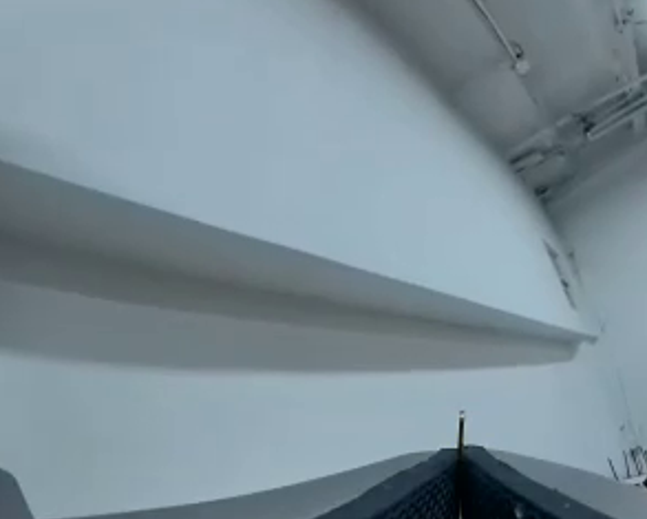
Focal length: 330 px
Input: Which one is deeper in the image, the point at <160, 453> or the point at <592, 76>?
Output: point at <592, 76>
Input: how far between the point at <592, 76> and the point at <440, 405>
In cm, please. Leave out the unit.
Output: 267
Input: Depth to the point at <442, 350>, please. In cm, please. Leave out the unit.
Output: 93
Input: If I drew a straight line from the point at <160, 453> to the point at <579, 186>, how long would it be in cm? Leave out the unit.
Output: 363
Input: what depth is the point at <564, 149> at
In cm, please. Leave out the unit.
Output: 230
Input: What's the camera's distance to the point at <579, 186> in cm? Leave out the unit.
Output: 262
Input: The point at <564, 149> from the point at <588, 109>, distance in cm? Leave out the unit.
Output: 52
